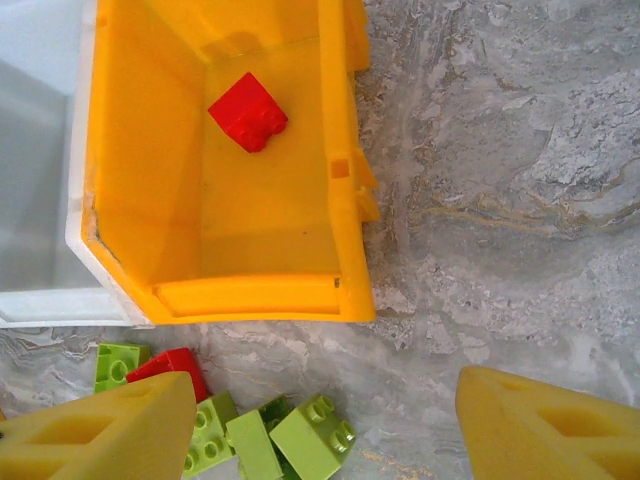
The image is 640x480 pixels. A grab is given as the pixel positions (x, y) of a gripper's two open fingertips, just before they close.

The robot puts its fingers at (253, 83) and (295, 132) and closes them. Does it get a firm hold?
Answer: Yes

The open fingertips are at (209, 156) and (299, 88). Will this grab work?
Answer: No

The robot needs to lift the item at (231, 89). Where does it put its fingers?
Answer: [[244, 163], [264, 82]]

